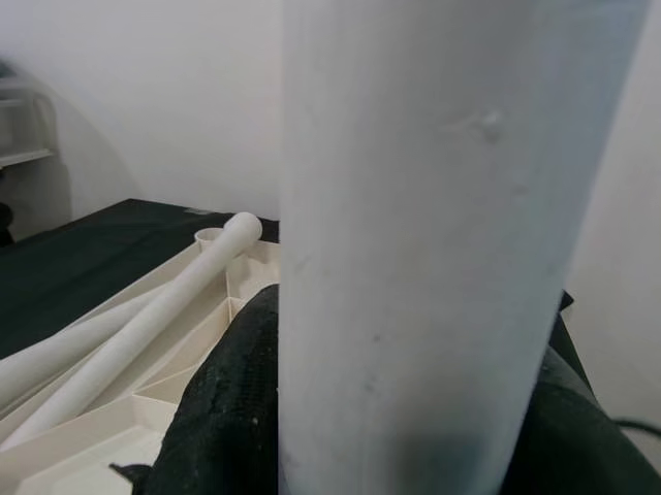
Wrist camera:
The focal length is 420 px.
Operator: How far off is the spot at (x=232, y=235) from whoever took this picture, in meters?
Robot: 0.532m
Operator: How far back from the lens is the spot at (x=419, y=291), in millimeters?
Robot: 53mm
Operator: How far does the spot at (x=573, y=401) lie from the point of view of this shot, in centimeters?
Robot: 6.2cm
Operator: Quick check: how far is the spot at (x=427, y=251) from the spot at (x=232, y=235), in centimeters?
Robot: 50.1cm
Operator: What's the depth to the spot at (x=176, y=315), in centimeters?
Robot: 45.2cm
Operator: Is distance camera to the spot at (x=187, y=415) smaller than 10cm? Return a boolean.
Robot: True
